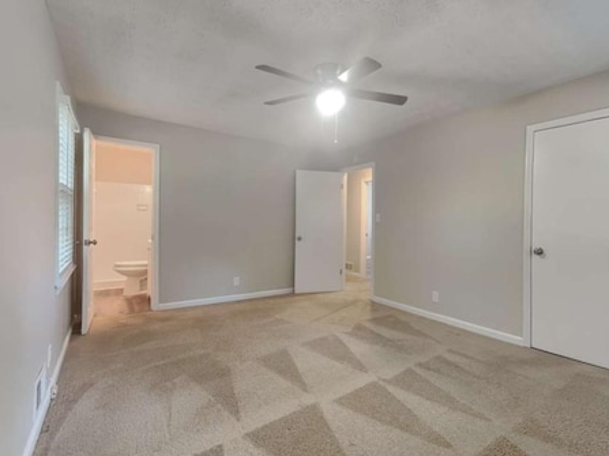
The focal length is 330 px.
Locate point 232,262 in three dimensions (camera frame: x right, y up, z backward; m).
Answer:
(-0.91, -0.45, -4.51)

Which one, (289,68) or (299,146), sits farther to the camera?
(299,146)

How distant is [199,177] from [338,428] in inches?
134

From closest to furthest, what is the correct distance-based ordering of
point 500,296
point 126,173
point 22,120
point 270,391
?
point 22,120 < point 270,391 < point 500,296 < point 126,173

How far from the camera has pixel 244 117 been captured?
371 cm

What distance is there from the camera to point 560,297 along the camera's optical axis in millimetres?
2463

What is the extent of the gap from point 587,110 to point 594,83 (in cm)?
20

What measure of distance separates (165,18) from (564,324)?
3.60 metres

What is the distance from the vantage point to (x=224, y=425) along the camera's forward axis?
1824 millimetres

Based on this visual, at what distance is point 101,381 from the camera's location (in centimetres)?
239

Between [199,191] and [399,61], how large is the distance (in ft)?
9.58

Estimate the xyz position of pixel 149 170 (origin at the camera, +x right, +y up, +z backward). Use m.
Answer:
(-2.49, 0.95, -5.75)

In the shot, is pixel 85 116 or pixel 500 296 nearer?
pixel 500 296

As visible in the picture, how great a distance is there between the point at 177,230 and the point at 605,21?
4258mm

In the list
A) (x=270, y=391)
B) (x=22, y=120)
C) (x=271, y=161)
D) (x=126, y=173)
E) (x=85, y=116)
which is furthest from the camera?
(x=126, y=173)

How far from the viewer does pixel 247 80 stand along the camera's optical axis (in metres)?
2.75

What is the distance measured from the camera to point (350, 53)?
7.23ft

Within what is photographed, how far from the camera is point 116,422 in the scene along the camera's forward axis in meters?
1.92

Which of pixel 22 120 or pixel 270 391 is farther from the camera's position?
pixel 270 391

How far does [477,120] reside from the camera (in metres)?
3.06

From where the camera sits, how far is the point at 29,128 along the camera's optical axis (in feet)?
5.59

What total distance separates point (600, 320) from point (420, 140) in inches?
95.8

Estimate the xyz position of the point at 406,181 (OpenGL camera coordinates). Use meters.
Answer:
(1.29, 0.57, -3.88)
